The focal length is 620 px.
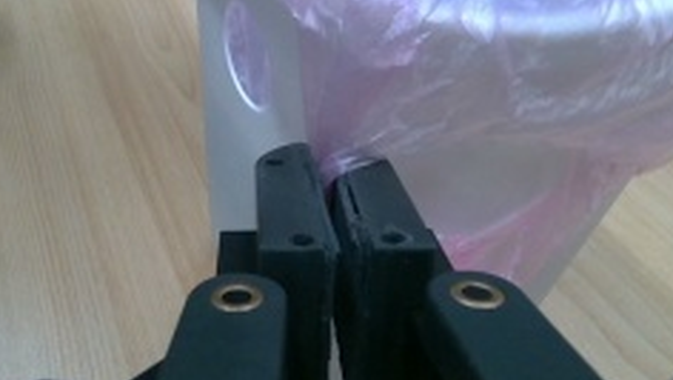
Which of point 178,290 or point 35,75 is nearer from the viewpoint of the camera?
point 178,290

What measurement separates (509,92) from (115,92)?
263mm

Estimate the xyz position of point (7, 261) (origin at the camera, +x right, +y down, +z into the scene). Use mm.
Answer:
(-131, 29, 235)

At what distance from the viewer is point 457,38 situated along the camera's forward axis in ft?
0.303

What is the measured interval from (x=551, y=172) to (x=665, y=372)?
0.499 ft

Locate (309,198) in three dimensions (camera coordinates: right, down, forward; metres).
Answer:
(-0.004, 0.001, 0.088)

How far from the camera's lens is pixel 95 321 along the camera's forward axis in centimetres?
22.4

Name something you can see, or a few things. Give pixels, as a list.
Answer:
- bin wall (240, 101)

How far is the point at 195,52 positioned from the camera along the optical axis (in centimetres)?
35.0

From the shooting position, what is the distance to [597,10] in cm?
9.9

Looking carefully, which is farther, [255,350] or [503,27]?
[503,27]

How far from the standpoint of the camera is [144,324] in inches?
8.91

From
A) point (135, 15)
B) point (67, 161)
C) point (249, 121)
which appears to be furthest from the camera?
point (135, 15)

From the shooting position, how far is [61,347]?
215 millimetres

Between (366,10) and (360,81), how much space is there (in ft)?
0.036

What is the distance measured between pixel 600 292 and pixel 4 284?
239 mm

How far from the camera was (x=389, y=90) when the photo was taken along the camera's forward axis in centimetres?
9.7

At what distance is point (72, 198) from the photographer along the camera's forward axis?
0.262 metres
